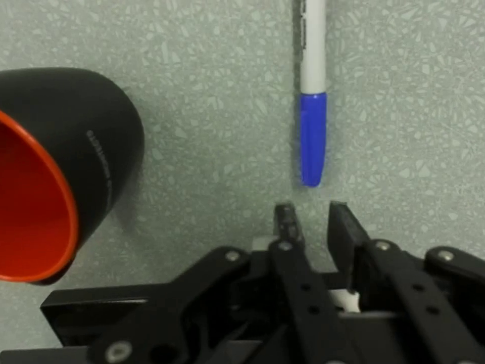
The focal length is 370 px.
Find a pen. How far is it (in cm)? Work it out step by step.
Pixel: (308, 167)
Edges: (300, 93), (325, 93)
Apparent span = 325 − 300 = 25 px
Actual span ≈ 1.2 cm
Depth = focal length × actual span ÷ apparent span = 370 × 1.2 ÷ 25 = 17.8 cm
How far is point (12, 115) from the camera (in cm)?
13.1
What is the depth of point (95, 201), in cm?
16.0
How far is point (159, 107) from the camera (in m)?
0.211
